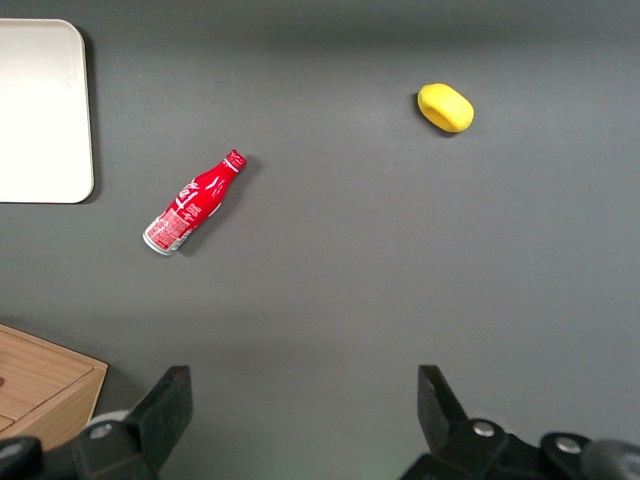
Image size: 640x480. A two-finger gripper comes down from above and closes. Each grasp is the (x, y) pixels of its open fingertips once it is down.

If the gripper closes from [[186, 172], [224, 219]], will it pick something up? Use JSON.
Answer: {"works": true}

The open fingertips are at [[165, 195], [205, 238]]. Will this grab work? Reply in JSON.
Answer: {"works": true}

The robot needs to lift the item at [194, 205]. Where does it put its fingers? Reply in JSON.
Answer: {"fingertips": [[179, 187], [215, 222]]}

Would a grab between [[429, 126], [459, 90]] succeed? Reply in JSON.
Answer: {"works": true}

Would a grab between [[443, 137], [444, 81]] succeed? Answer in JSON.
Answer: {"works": true}

